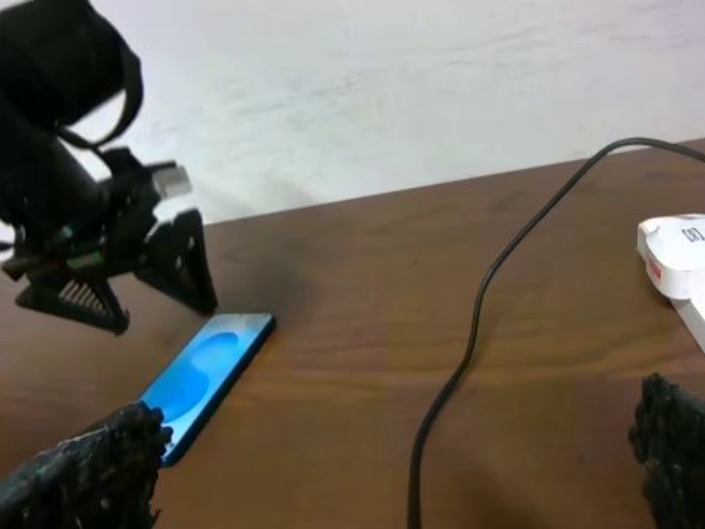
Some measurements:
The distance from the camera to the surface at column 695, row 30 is 18.1 inches.
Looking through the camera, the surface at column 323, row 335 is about 15.9 inches away.
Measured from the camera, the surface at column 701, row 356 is 10.8 inches away.
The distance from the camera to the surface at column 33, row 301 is 13.9 inches.
